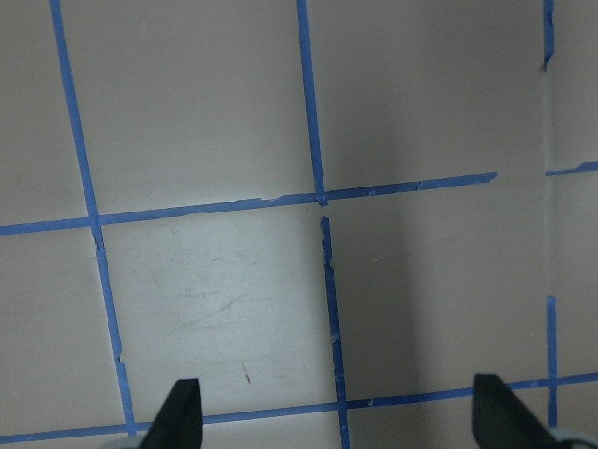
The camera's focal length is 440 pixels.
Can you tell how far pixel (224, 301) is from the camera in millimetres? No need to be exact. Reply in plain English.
Approximately 486 millimetres.
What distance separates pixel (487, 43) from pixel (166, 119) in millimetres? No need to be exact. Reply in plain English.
roughly 334 millimetres
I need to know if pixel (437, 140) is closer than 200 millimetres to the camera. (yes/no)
No
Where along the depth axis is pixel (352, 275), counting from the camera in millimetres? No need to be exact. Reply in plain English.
483 millimetres from the camera.
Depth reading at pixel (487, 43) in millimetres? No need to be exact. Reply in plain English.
Its depth is about 446 millimetres.
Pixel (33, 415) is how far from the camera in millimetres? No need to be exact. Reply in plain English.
About 505 millimetres from the camera.
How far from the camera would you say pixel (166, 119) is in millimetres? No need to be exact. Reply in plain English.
454 millimetres from the camera.
